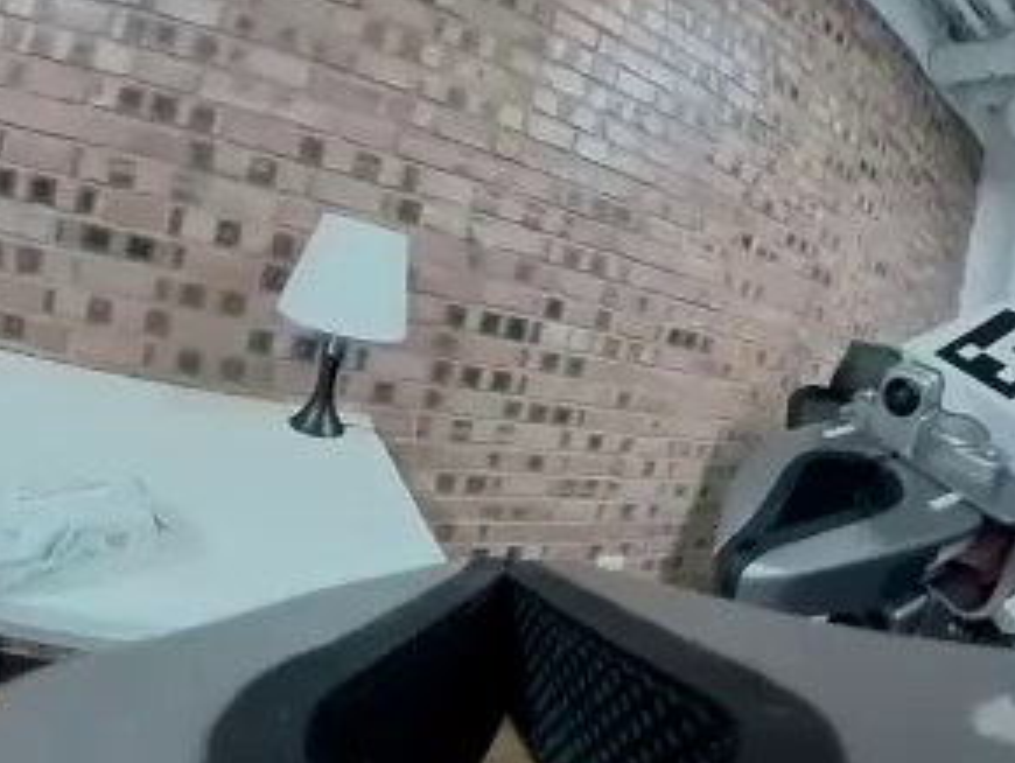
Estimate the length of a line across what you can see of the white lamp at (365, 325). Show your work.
Actual span: about 16.0 cm
Edges: (299, 325), (404, 325)
Span in the image = 404 - 299 = 105 px
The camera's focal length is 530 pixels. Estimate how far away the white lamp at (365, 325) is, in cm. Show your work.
Depth = focal length * actual span / span in the image = 530 * 16.0 / 105 = 80.8 cm
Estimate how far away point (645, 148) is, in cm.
115.7
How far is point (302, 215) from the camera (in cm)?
88.9
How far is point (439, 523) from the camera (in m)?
1.103
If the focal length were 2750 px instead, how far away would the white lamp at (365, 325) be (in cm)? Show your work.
Depth = focal length * actual span / span in the image = 2750 * 16.0 / 105 = 419.0 cm
